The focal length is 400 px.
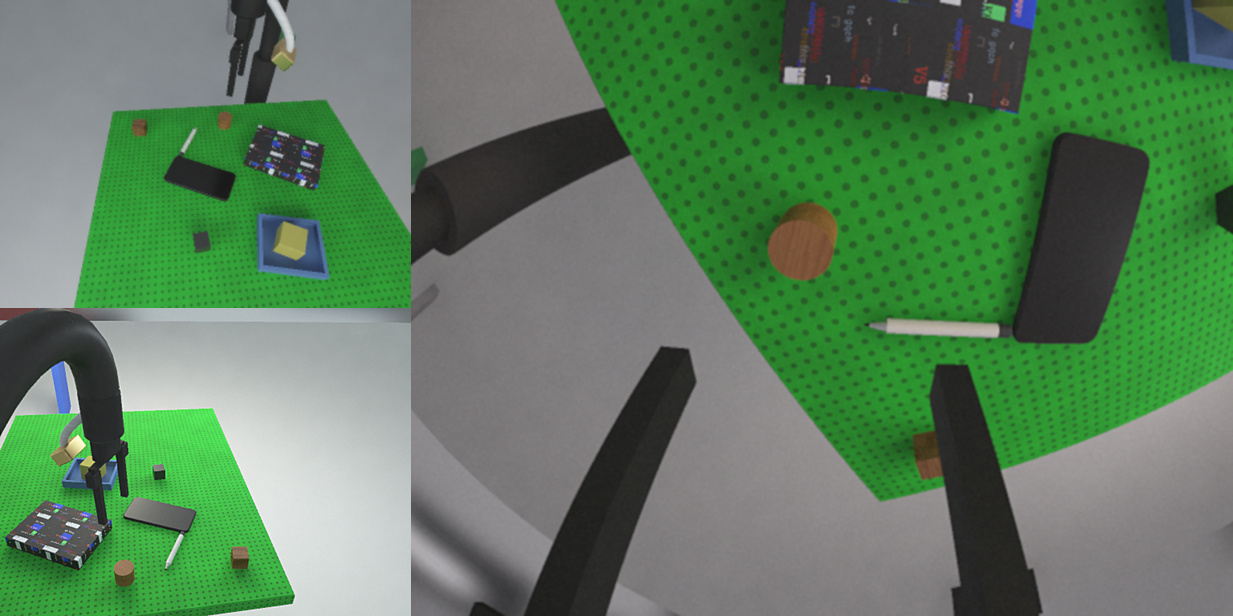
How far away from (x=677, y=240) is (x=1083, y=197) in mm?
1080

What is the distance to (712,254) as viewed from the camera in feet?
0.88

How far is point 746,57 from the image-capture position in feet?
0.64

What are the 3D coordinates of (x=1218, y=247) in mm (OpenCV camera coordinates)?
(319, -51, 208)

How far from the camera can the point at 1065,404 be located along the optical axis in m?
0.31

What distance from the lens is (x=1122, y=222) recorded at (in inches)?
8.23

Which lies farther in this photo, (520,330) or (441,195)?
(520,330)

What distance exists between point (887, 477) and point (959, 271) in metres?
0.24

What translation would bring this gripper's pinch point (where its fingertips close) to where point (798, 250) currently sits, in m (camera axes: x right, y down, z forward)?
(-0.010, -0.049, 0.113)

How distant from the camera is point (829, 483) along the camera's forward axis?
5.500ft

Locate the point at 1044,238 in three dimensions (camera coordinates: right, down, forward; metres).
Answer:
(0.140, -0.045, 0.224)

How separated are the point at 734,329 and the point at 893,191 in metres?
1.08

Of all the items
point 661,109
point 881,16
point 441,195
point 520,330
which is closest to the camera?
point 881,16

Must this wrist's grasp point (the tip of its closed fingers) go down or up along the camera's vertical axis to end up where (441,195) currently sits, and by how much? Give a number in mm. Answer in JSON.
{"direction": "up", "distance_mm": 115}

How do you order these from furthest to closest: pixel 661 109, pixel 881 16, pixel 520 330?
pixel 520 330
pixel 661 109
pixel 881 16

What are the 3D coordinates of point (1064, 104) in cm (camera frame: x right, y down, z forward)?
(14.0, -12.2, 18.5)

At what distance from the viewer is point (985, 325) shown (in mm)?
267

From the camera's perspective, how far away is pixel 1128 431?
1.37 m

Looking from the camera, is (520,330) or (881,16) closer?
(881,16)

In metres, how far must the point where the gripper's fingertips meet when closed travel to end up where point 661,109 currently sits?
0.20

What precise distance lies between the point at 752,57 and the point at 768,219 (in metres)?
0.10

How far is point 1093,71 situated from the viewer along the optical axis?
0.17m

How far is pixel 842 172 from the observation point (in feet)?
0.75

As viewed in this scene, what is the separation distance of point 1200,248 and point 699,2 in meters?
0.40

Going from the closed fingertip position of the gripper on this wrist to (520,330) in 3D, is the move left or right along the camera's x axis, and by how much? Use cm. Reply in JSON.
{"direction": "left", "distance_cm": 130.5}

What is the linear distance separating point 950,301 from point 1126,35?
8.61 inches
